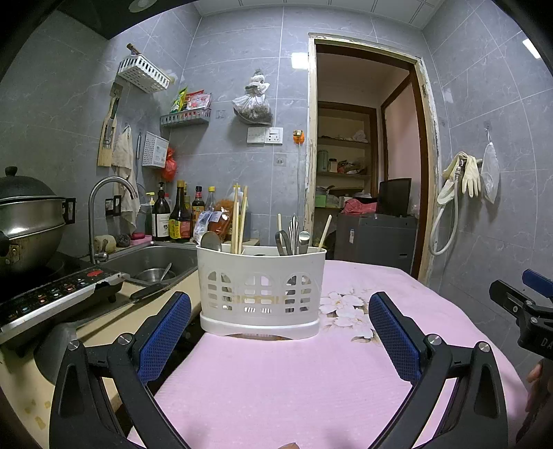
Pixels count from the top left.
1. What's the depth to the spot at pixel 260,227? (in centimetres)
Somewhere near 100.9 cm.
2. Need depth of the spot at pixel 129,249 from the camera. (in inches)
The depth is 25.7 in.
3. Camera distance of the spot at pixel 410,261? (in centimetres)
133.7 cm from the camera.
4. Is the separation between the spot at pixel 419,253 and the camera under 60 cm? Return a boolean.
false
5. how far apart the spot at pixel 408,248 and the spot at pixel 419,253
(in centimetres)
About 30.3 cm.
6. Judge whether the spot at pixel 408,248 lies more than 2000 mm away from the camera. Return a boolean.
false
